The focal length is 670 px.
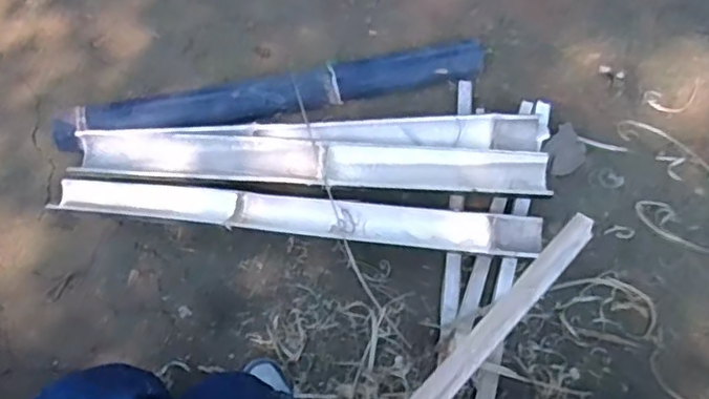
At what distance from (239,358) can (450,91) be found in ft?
2.39

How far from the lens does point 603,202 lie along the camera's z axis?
4.239 ft

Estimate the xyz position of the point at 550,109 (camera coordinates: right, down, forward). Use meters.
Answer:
(0.419, -0.192, 1.428)

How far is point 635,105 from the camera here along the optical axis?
1.45 metres

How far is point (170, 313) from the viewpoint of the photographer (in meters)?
1.18

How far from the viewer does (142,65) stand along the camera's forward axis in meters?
1.52

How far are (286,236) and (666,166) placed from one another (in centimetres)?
77.8

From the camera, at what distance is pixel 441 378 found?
0.37 meters

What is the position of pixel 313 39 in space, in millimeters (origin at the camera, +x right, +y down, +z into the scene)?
(-99, -383, 1599)

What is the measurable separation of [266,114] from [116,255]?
0.42 metres

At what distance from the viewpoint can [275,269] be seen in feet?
4.03

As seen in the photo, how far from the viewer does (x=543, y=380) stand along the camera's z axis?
42.94 inches

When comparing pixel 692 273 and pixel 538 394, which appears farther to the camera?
pixel 692 273

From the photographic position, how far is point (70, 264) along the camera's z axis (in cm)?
122.7

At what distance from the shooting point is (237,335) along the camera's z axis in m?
1.15

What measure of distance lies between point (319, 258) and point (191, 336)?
0.864 ft

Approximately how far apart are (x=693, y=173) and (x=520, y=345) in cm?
55.7

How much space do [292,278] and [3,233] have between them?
1.842 feet

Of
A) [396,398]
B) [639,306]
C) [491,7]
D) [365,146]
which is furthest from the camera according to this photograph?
[491,7]

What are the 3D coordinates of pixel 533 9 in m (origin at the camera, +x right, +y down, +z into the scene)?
(0.440, -0.465, 1.640)

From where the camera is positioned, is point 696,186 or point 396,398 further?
point 696,186

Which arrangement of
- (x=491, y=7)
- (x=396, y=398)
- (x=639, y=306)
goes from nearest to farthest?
(x=396, y=398) < (x=639, y=306) < (x=491, y=7)
